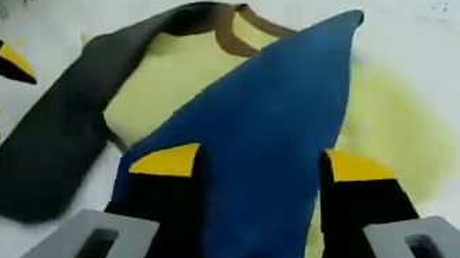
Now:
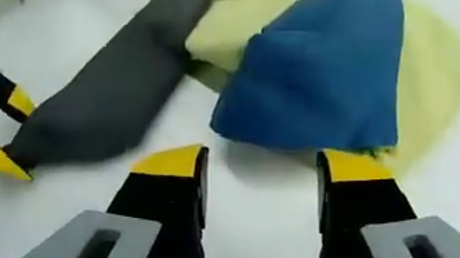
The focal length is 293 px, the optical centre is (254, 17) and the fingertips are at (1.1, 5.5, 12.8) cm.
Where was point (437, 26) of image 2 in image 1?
[398, 104]
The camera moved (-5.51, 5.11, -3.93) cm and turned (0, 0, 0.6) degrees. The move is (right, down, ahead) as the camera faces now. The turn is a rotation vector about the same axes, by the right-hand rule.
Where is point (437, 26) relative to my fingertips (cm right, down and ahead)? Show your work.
In image 1: (398, 104)
Lens distortion: too large to triangulate
Depth: about 21.9 cm
Right of the camera: about 15.8 cm
Down from the camera: about 0.8 cm
Offset = (right, down, depth) - fingertips = (15.8, 0.8, 21.9) - (1.1, 5.5, 12.8) = (14.7, -4.7, 9.1) cm
Between the fingers? no
